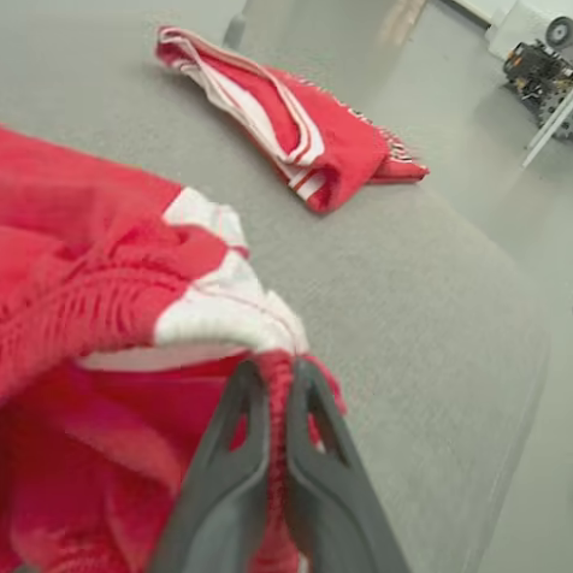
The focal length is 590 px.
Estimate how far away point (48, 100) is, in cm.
36.6
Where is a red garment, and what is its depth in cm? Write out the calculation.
Location: (291, 133)
Opposite edges: (157, 44), (371, 183)
Size in the image = √((371 - 157)² + (183 - 44)²) = 255 px
Physical size ≈ 20.0 cm
Distance from the camera = focal length · physical size / size in the image = 590 · 20.0 / 255 = 46.3 cm
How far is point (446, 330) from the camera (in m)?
0.41
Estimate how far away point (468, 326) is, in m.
0.42
